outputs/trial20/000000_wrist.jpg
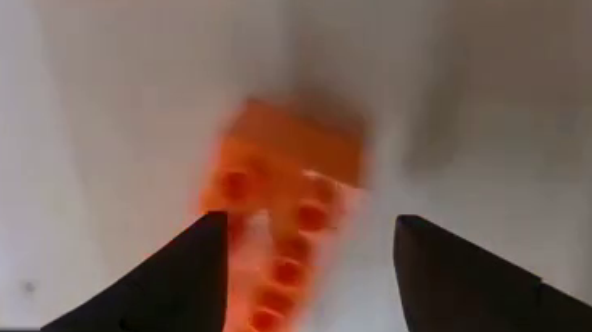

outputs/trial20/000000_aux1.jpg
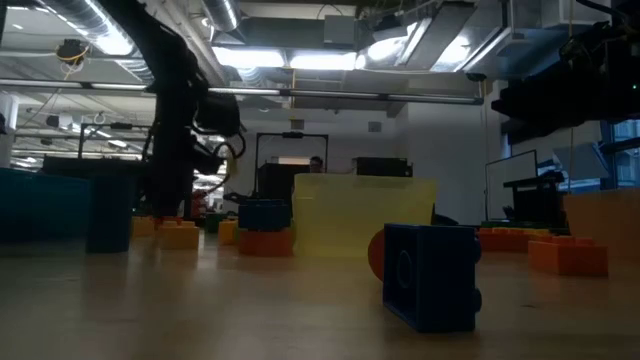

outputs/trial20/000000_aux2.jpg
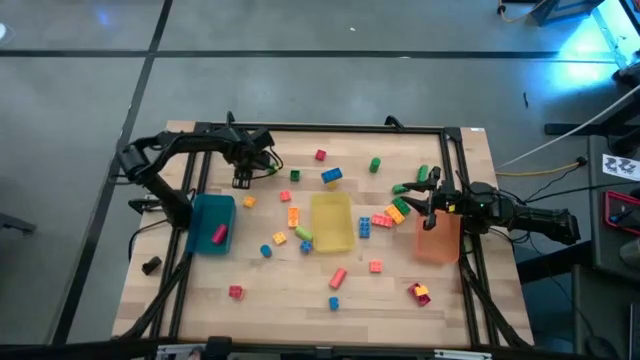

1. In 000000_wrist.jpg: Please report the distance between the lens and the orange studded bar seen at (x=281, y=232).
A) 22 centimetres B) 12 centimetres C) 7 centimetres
B
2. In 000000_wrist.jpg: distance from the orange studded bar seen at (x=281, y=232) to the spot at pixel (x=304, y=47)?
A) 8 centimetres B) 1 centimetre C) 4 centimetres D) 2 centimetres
C
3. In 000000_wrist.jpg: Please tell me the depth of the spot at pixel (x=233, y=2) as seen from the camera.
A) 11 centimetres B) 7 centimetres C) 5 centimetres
A
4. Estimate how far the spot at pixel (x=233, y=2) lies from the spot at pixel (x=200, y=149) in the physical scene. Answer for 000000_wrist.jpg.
4 centimetres
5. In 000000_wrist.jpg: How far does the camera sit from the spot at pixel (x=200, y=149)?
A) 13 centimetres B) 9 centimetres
A
